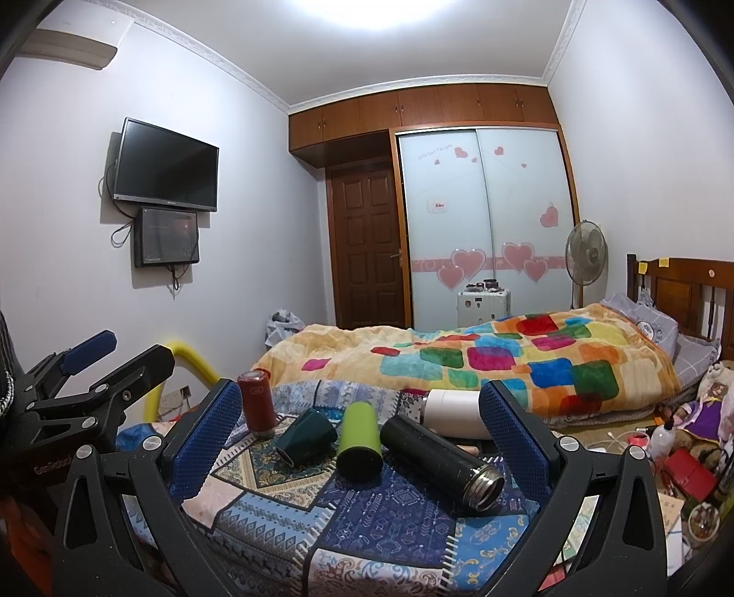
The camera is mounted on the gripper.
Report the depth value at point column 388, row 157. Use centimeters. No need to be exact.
Along the camera's viewing axis, point column 388, row 157 is 275 cm out.
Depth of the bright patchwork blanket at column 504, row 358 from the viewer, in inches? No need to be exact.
The bright patchwork blanket at column 504, row 358 has a depth from the camera of 33 in.
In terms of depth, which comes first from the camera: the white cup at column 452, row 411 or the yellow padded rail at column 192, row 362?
Comparing how far the white cup at column 452, row 411 and the yellow padded rail at column 192, row 362 are from the camera, the nearer is the white cup.
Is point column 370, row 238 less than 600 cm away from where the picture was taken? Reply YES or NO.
YES
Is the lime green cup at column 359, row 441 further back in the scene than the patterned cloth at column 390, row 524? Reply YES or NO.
YES
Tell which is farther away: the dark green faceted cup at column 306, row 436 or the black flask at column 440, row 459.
Between the black flask at column 440, row 459 and the dark green faceted cup at column 306, row 436, the one that lies farther from the camera is the dark green faceted cup.
